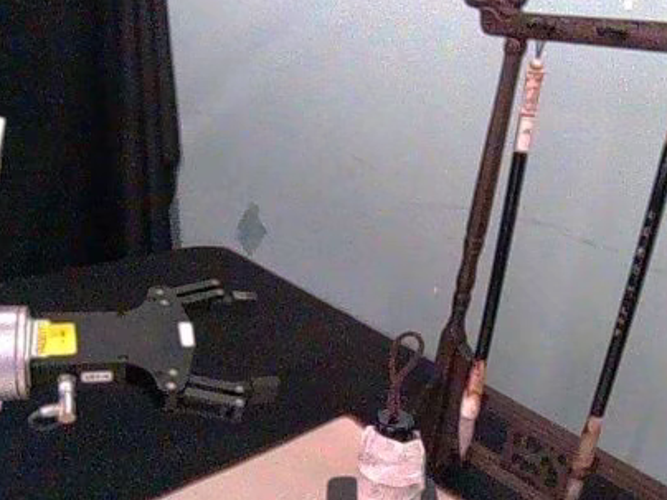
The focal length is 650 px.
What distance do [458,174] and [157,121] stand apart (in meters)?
0.552

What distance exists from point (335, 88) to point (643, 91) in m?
0.346

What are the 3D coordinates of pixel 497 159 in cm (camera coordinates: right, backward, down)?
(10.1, -40.2, -5.6)

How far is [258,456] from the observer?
0.520 meters

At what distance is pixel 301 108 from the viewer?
790 mm

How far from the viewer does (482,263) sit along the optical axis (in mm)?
624

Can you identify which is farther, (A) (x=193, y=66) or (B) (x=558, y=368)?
(A) (x=193, y=66)

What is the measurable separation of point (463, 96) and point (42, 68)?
611mm

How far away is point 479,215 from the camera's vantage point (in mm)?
416

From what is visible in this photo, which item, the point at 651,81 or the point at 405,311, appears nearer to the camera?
the point at 651,81

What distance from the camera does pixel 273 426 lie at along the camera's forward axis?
56.2 cm

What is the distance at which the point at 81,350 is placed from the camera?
0.399 meters

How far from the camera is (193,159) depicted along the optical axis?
1.008 metres

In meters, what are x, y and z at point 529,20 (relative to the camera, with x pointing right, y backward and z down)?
(0.108, -0.363, -0.127)

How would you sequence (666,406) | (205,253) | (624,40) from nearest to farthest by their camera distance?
(624,40) < (666,406) < (205,253)

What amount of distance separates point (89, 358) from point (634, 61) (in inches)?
17.03

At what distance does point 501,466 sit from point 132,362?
0.252 m

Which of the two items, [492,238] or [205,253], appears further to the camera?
[205,253]

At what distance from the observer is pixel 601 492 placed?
1.565ft

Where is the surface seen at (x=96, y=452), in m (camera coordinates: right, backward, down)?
(-0.189, -0.514, 0.163)

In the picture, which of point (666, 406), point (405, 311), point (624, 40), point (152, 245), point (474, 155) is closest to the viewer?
point (624, 40)

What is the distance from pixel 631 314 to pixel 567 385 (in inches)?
10.25

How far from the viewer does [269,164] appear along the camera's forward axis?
86.0 centimetres
